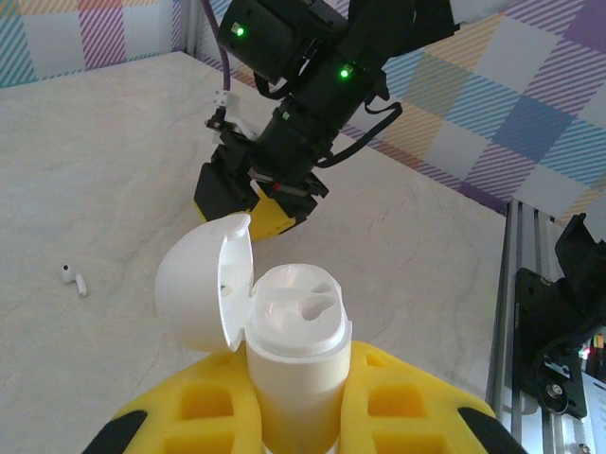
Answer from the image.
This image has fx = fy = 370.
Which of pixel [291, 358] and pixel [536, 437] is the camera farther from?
Pixel [536, 437].
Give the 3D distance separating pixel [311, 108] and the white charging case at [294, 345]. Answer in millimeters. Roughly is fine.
263 mm.
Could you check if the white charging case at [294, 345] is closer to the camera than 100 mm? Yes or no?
Yes.
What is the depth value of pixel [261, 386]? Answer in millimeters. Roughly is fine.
69 mm.
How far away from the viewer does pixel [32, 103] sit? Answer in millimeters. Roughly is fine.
501 mm.
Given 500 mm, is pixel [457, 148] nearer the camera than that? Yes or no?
No.
